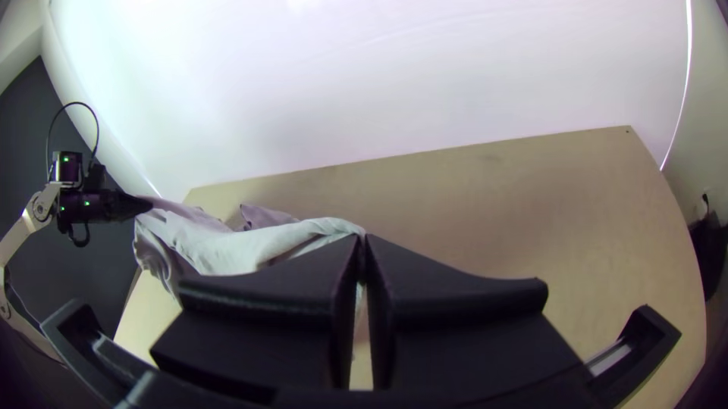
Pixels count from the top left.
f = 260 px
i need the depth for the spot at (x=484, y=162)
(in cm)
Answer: 38.0 centimetres
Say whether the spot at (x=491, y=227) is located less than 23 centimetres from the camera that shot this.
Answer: no
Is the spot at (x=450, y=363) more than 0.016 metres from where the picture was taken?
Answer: yes
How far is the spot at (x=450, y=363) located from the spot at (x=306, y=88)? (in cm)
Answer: 45.9 centimetres
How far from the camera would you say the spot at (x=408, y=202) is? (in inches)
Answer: 15.1 inches
